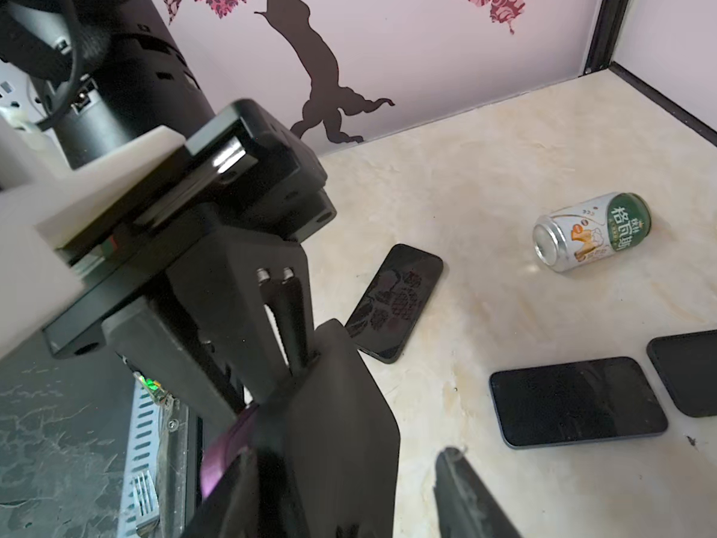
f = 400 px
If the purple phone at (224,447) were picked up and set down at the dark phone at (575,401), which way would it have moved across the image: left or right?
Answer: right
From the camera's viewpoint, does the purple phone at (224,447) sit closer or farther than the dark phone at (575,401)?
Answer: closer
